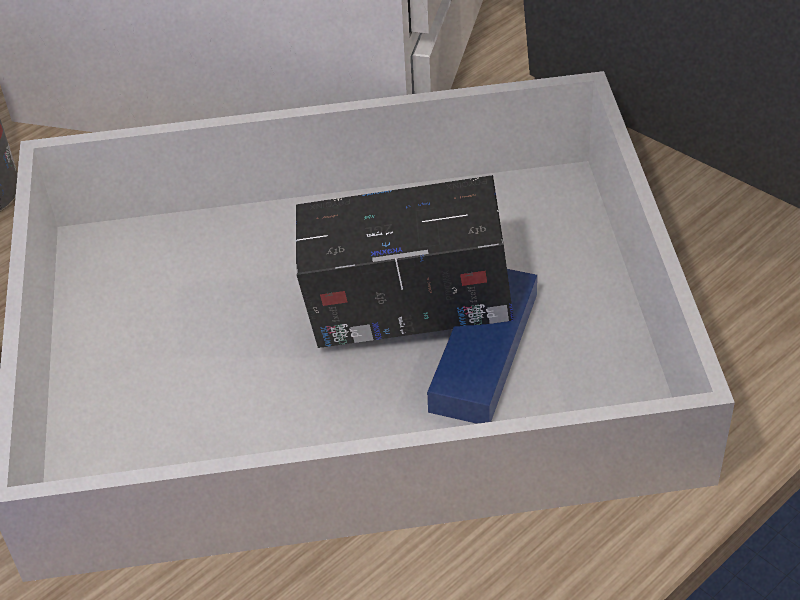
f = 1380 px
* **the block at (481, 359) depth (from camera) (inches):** 33.2
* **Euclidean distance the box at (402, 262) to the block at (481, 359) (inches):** 3.1
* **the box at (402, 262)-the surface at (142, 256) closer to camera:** box at (402, 262)
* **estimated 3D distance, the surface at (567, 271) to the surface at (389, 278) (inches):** 5.9
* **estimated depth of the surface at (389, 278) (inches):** 32.6
